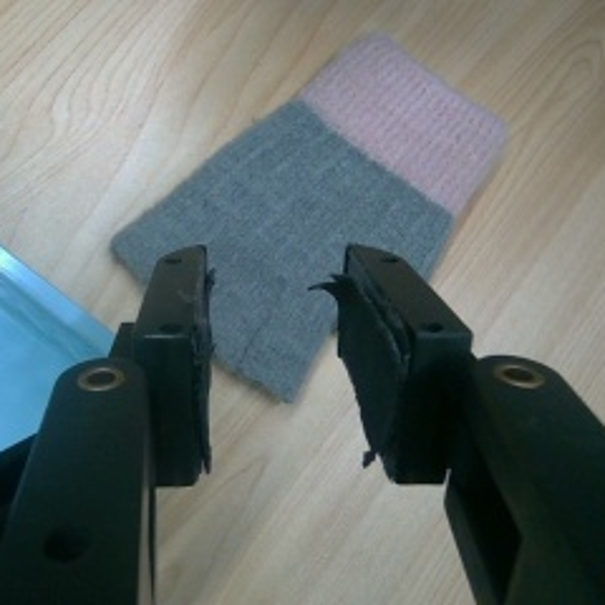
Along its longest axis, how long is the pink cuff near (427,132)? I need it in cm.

8.1 centimeters

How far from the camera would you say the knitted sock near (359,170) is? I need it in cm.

22.5 centimeters

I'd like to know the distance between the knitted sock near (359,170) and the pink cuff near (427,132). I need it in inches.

1.4 inches

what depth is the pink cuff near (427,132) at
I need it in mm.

232 millimeters

